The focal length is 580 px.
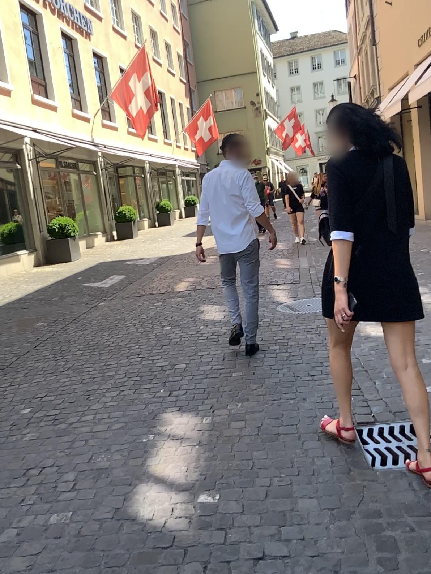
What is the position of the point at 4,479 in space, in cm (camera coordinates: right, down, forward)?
(-109, 100, 301)

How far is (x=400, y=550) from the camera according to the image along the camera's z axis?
210 centimetres

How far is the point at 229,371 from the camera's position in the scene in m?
4.32

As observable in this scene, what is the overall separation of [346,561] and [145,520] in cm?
84

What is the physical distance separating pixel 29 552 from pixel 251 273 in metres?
2.72

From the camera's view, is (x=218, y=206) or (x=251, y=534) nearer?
(x=251, y=534)

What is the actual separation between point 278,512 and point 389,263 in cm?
115

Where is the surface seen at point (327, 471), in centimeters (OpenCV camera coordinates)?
(53, 87, 274)

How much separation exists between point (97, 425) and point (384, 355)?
80.6 inches

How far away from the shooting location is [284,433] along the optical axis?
3193mm

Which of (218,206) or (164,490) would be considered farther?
(218,206)

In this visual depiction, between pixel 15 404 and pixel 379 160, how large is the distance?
3.14 m

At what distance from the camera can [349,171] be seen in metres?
2.46

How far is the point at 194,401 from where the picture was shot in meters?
3.80

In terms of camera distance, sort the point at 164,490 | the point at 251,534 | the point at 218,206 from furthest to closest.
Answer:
the point at 218,206 > the point at 164,490 > the point at 251,534

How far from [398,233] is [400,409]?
1315 millimetres

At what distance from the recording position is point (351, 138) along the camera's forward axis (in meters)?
2.51

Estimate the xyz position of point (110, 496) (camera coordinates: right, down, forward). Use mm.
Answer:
(-481, 959, 2675)

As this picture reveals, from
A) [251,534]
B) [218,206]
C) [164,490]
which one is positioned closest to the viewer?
[251,534]

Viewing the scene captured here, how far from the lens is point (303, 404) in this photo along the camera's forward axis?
3.62 m

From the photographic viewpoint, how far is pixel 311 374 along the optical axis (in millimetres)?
4155

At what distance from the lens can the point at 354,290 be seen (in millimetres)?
2556

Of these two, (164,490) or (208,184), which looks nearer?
(164,490)
